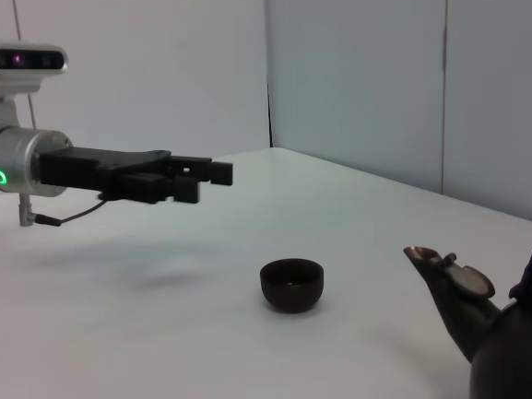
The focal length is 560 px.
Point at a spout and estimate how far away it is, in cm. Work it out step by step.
Position in the image: (466, 310)
Edges: (436, 306), (486, 278)
Apparent size = sqrt((486 - 436)^2 + (306 - 278)^2) = 57 px
Physical size ≈ 2.9 cm
Distance from the camera = focal length * physical size / apparent size = 560 * 2.9 / 57 = 28.5 cm
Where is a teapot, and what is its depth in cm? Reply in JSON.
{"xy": [499, 341], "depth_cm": 25.8}
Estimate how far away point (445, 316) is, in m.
0.295
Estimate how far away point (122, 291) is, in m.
0.484
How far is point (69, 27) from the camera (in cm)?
80.5
